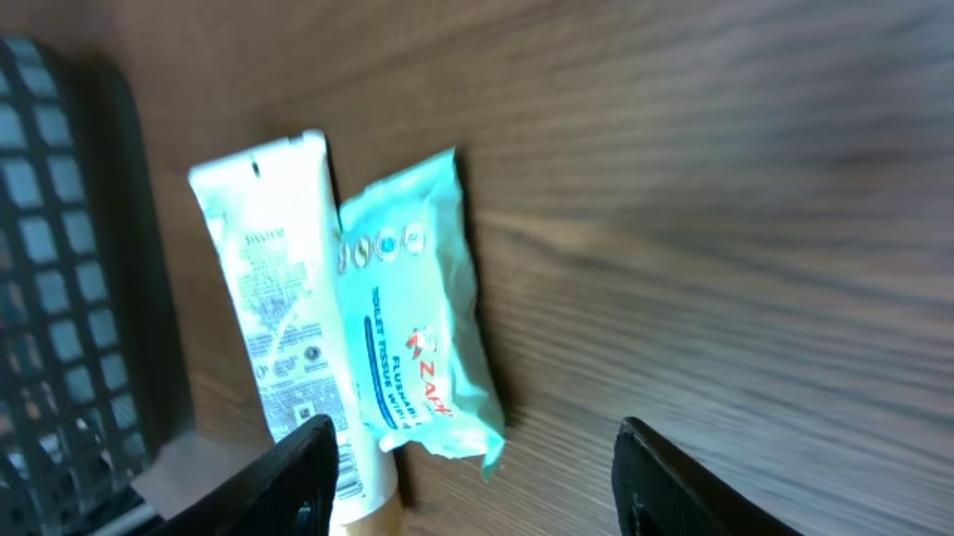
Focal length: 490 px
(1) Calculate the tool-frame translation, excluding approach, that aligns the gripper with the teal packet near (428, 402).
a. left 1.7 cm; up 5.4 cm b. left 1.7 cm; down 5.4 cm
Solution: b
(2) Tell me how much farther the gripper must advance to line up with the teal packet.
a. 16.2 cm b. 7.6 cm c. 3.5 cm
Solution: b
